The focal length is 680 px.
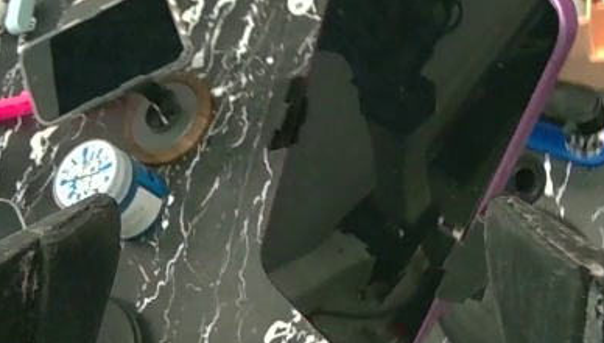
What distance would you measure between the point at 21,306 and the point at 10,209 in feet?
1.11

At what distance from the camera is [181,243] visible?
1.898 ft

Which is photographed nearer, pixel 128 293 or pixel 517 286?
pixel 517 286

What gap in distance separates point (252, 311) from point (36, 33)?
1.484ft

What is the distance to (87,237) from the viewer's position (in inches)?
5.26

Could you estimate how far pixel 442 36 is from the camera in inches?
6.52

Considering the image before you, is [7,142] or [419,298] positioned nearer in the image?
[419,298]

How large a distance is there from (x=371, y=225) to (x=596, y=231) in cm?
30.1

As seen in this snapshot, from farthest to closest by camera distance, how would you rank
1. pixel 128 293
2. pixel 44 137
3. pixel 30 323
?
pixel 44 137, pixel 128 293, pixel 30 323

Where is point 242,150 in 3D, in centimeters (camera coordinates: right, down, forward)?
(-5.1, -1.9, 59.2)

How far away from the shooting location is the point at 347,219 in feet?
0.69

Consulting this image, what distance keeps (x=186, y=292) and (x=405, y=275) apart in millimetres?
386

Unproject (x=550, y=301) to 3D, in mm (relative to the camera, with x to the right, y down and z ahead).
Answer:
(39, 21, 106)

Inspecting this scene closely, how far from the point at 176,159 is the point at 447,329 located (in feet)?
0.95

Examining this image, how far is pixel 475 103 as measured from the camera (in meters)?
0.16

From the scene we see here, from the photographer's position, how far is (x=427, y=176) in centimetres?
18.2

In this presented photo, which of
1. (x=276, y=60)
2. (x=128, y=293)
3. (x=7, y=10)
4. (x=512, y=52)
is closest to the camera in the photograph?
(x=512, y=52)

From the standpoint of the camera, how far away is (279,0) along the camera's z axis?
25.47 inches

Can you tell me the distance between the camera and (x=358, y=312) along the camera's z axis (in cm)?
22.0

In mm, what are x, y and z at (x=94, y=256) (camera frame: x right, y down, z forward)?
(-41, 17, 138)

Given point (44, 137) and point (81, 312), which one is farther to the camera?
point (44, 137)

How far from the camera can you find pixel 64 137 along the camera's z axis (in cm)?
68.7

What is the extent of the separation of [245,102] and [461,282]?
1.481ft
